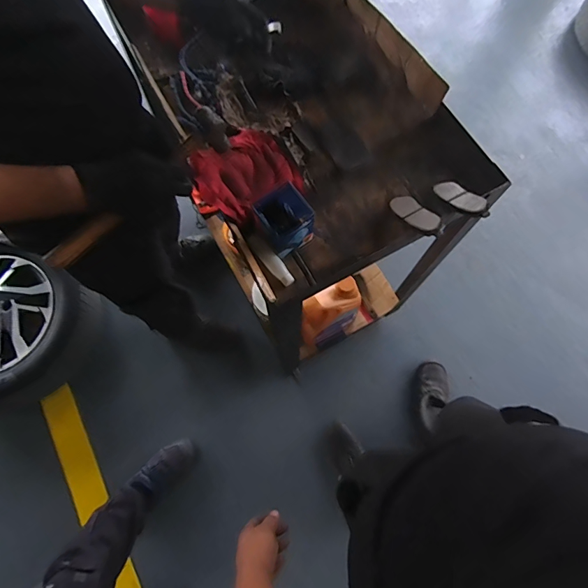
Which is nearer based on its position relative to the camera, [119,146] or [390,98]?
[119,146]

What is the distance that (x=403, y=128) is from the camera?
735mm

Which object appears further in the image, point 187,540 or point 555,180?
point 555,180

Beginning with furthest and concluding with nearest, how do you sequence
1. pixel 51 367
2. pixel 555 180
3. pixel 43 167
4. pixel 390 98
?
pixel 555 180
pixel 51 367
pixel 390 98
pixel 43 167

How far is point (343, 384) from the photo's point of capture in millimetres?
1320

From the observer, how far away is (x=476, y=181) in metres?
0.694

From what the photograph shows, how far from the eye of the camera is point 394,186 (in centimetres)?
70.5

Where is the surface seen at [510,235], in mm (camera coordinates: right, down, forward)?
(812, -218, 1478)

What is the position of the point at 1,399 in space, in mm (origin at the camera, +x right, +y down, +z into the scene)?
(-865, 311, 1168)

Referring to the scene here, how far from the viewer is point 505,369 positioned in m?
1.333

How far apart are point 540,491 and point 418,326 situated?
109.5cm

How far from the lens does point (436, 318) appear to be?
4.542 ft

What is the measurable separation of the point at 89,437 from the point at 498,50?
7.415ft

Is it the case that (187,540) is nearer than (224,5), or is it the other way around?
(224,5)

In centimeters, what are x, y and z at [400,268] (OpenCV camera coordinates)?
(38.2, -9.1, 141.4)

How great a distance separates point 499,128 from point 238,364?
4.582ft

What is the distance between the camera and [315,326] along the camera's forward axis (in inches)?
47.14

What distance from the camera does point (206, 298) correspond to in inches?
53.02

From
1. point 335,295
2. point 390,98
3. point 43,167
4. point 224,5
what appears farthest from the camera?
point 335,295

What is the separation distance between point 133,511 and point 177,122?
950 millimetres

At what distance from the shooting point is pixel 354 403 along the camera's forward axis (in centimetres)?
129.8

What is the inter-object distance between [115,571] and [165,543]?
31.8cm

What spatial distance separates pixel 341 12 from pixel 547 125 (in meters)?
1.247
